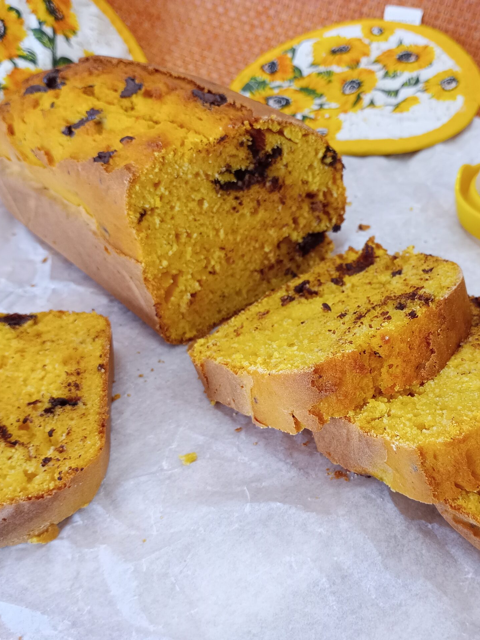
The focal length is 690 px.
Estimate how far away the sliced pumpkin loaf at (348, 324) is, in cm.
25.6
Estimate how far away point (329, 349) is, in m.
0.246
